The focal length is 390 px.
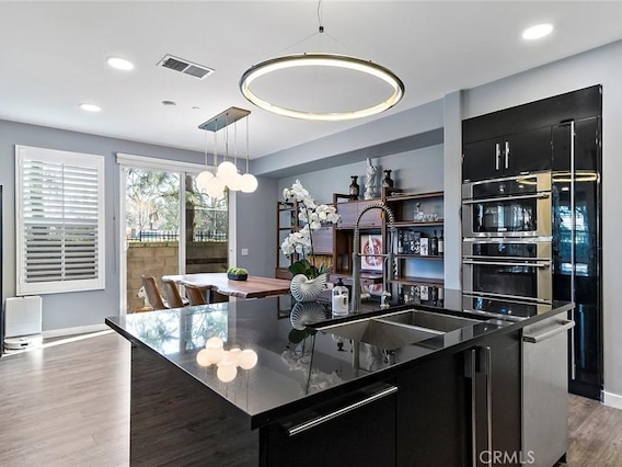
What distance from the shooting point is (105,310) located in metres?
5.73

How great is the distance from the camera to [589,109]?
304cm

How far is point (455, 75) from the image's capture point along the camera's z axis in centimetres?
355

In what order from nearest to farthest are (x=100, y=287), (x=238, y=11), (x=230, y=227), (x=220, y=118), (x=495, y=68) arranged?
1. (x=238, y=11)
2. (x=495, y=68)
3. (x=220, y=118)
4. (x=100, y=287)
5. (x=230, y=227)

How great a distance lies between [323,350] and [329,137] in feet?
15.3

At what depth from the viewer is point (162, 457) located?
4.64 ft

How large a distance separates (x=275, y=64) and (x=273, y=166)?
4967 mm

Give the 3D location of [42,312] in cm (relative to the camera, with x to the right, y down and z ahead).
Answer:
(-353, 105, 519)

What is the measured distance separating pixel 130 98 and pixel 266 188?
3.53 meters

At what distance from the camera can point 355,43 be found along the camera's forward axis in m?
3.01

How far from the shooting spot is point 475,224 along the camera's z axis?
12.1 feet

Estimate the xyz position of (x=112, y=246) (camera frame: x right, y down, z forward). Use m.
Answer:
(-2.93, 0.19, 5.80)

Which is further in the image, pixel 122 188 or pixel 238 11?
pixel 122 188

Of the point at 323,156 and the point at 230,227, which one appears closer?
the point at 323,156

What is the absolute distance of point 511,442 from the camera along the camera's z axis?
171 cm

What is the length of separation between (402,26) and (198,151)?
4.73m

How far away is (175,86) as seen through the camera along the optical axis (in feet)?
12.7

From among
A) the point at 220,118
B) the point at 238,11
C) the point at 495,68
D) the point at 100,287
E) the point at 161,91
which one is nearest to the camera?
the point at 238,11

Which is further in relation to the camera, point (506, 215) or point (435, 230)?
point (435, 230)

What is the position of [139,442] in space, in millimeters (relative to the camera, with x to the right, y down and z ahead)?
(-709, 865, 1623)

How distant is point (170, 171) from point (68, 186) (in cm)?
148

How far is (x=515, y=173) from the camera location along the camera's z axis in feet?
11.3

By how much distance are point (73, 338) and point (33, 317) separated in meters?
0.56
